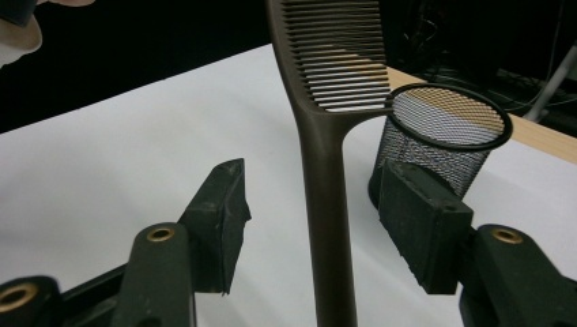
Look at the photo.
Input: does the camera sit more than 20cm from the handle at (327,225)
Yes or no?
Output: no
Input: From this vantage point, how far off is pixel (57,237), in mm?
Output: approximately 259mm
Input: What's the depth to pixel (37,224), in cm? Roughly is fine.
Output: approximately 27cm
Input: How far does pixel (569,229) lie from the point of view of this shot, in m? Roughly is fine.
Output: approximately 0.26m
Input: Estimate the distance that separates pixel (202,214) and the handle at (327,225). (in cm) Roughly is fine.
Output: approximately 7cm
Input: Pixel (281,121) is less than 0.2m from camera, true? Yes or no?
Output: no
